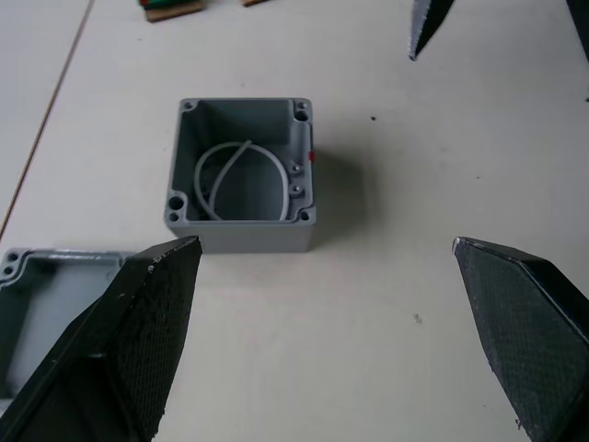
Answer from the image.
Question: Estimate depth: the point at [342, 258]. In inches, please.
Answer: 8.2in, roughly.

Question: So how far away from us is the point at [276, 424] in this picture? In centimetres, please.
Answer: 17.3cm.

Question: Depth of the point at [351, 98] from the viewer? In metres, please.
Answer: I'd say 0.252m.

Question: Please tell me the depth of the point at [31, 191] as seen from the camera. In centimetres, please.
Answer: Roughly 22.0cm from the viewpoint.

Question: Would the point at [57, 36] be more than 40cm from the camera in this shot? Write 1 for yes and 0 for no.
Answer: 0

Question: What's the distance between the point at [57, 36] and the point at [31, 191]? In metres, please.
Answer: The distance is about 0.132m.

